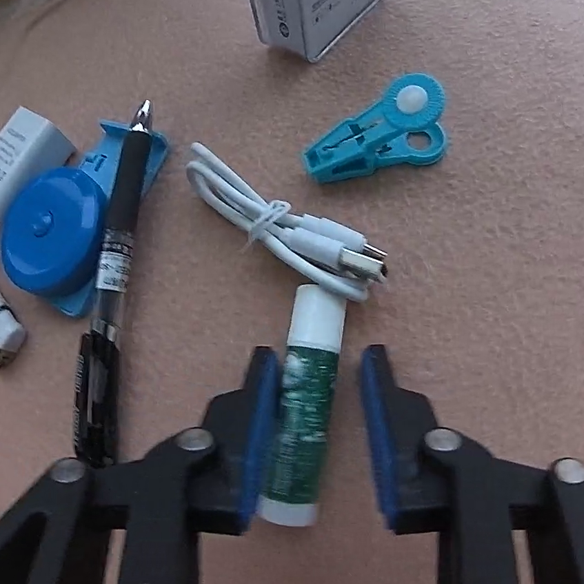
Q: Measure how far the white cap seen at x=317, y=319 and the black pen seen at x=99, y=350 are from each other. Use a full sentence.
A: The white cap seen at x=317, y=319 and the black pen seen at x=99, y=350 are 71 mm apart.
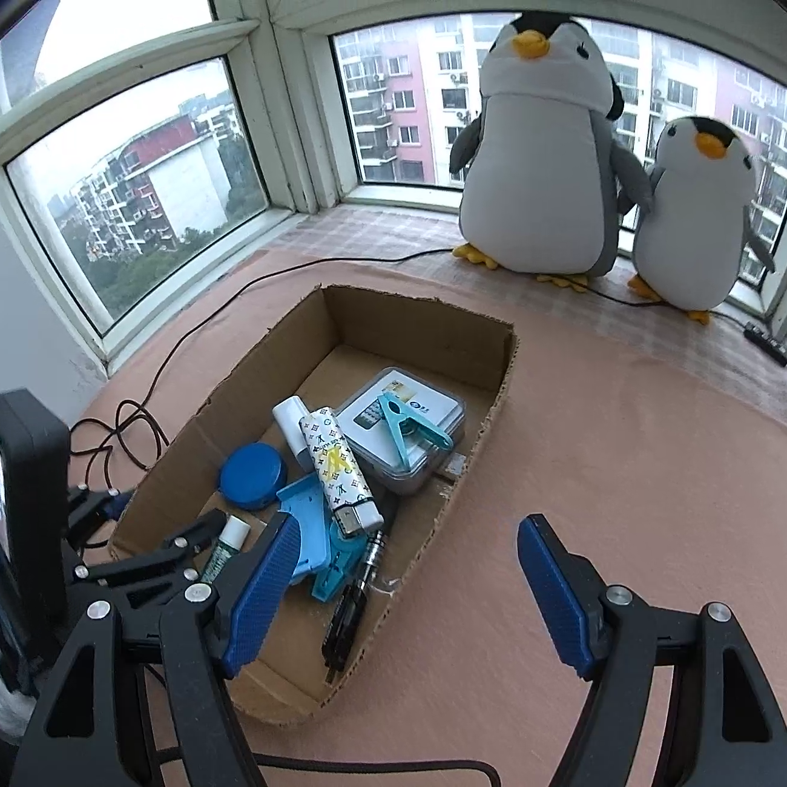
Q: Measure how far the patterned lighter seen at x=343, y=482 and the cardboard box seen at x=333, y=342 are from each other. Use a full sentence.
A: The patterned lighter seen at x=343, y=482 and the cardboard box seen at x=333, y=342 are 161 mm apart.
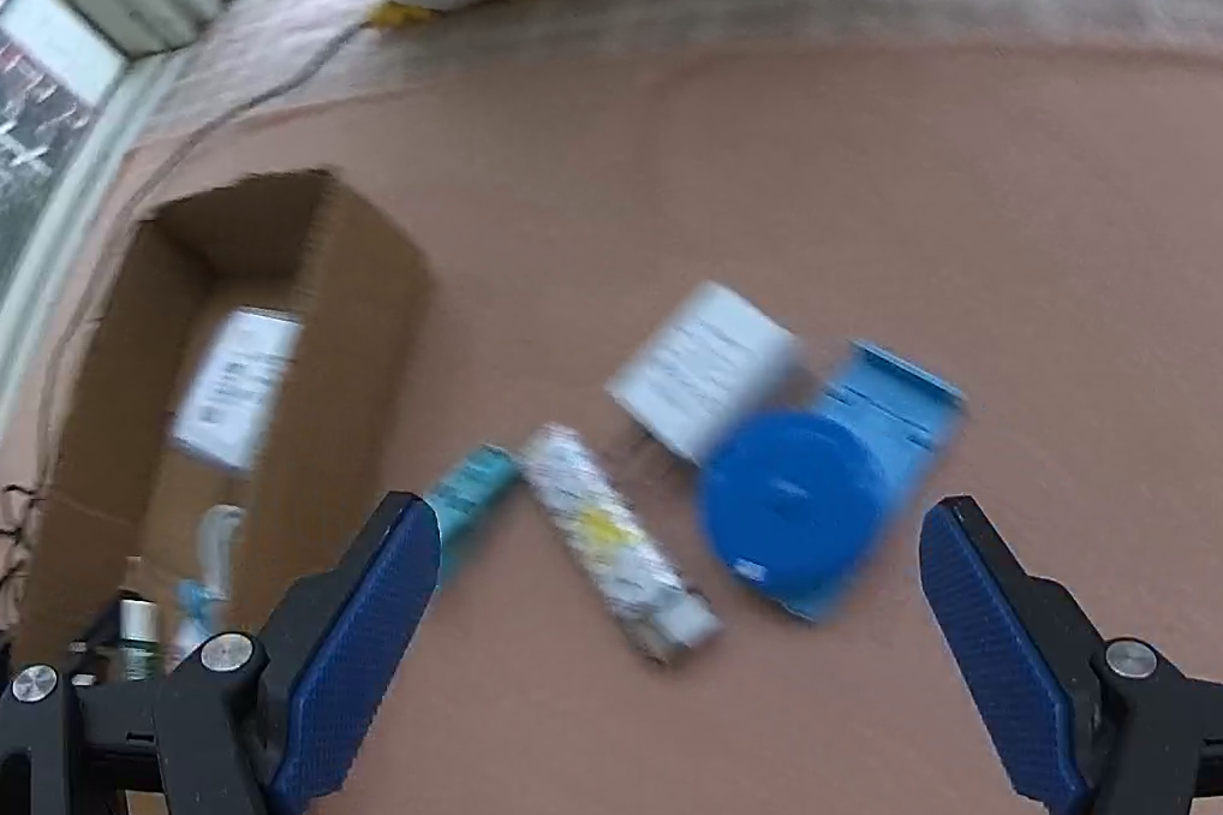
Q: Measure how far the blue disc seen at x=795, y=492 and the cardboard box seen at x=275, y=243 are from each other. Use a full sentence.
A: The blue disc seen at x=795, y=492 and the cardboard box seen at x=275, y=243 are 255 mm apart.
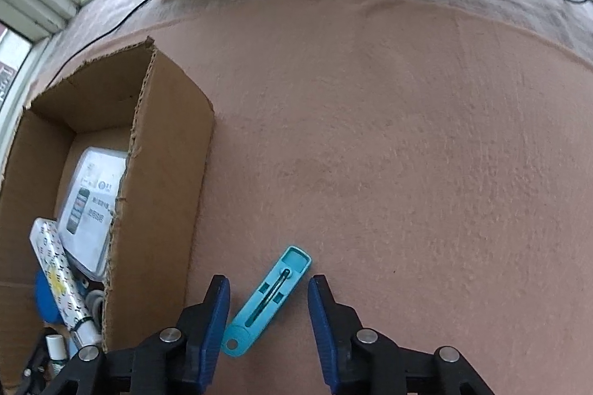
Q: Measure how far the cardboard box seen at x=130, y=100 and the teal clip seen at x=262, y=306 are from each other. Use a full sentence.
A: The cardboard box seen at x=130, y=100 and the teal clip seen at x=262, y=306 are 145 mm apart.
